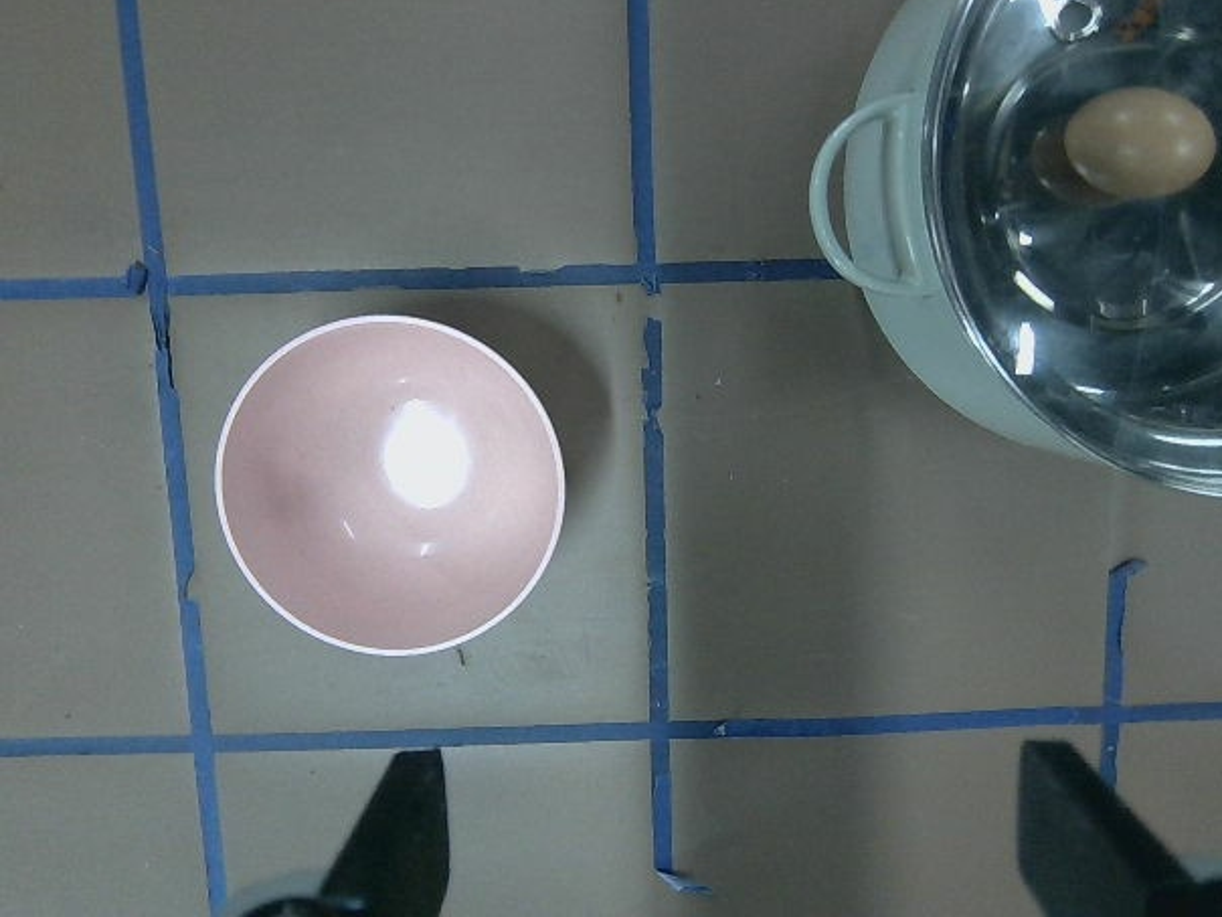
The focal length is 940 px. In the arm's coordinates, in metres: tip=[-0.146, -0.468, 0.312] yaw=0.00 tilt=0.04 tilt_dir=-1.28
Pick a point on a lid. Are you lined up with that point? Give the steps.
Lid: pixel (1107, 167)
Where the gripper would land: (670, 458)
Gap right in the picture ≈ 0.137 m
Gap up in the picture ≈ 0.120 m
Picture right, in the arm's axes = (cos(yaw), sin(yaw)) = (cos(0.00), sin(0.00)) = (1.000, 0.000)
Picture up, in the arm's axes = (-sin(yaw), cos(yaw)) = (0.000, 1.000)
Move = gap right × picture right + gap up × picture up = 0.137 × (1.000, 0.000) + 0.120 × (0.000, 1.000) = (0.137, 0.120) m
Goal = tip + move = (-0.146, -0.468) + (0.137, 0.120) = (-0.009, -0.348) m
Length of the move = √(0.137² + 0.120²) = 0.182 m
Lined up (within 0.02 m)? 0.182 ≥ 0.02, so no
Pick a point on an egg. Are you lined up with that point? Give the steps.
Egg: pixel (1140, 142)
Where the gripper would land: (670, 458)
Gap right in the picture ≈ 0.144 m
Gap up in the picture ≈ 0.127 m
Picture right, in the arm's axes = (cos(yaw), sin(yaw)) = (cos(0.00), sin(0.00)) = (1.000, 0.000)
Picture up, in the arm's axes = (-sin(yaw), cos(yaw)) = (0.000, 1.000)
Move = gap right × picture right + gap up × picture up = 0.144 × (1.000, 0.000) + 0.127 × (0.000, 1.000) = (0.144, 0.127) m
Goal = tip + move = (-0.146, -0.468) + (0.144, 0.127) = (-0.002, -0.341) m
Length of the move = √(0.144² + 0.127²) = 0.192 m
Lined up (within 0.02 m)? 0.192 ≥ 0.02, so no
